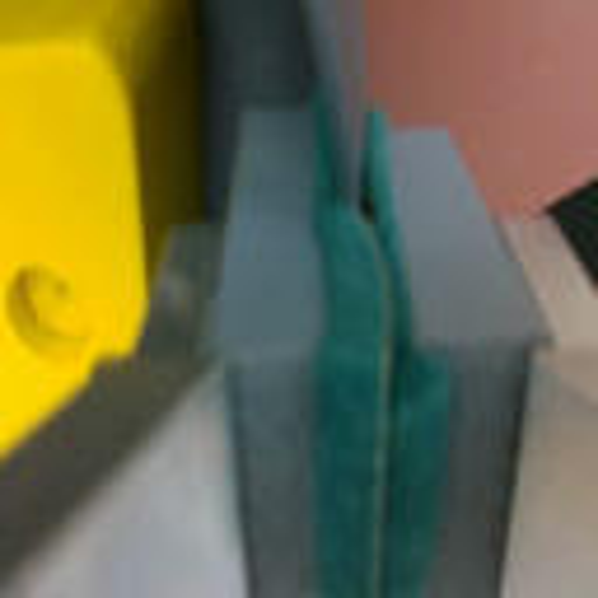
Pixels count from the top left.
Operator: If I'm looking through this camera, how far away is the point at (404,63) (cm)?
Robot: about 13.5 cm
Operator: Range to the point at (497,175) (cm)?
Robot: about 14.3 cm
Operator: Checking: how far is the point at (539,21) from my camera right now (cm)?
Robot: about 13.1 cm
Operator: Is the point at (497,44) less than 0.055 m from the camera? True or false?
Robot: false
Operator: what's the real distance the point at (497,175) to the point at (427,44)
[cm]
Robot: about 3.1 cm
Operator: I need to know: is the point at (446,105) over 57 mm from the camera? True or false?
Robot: true
